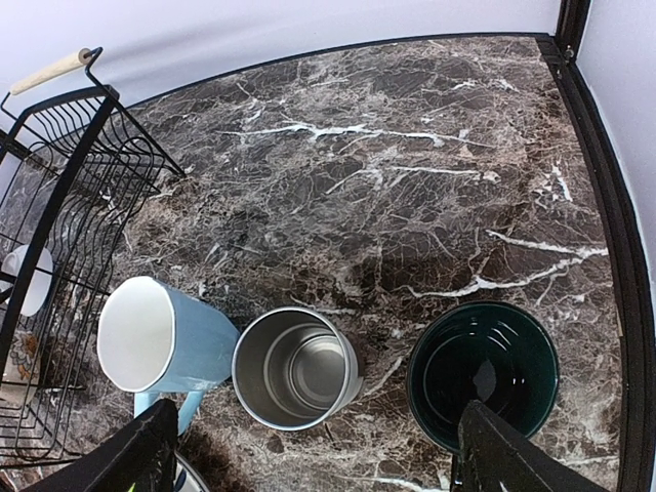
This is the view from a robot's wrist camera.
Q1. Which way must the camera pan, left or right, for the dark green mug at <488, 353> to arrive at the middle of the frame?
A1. right

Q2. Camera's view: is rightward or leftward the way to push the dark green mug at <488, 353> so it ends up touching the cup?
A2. leftward

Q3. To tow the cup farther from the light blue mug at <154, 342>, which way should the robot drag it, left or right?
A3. right

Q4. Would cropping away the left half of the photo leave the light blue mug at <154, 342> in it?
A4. no

